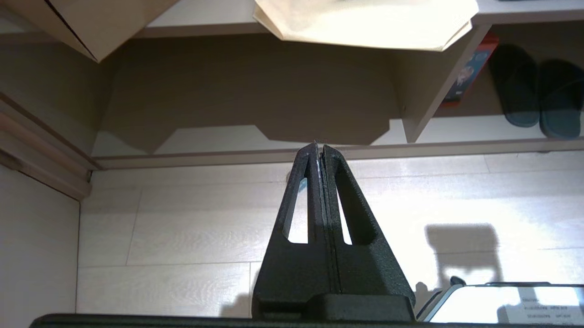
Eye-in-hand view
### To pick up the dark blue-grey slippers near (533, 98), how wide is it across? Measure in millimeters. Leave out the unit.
105

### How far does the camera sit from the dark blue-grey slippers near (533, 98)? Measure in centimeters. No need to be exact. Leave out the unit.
76

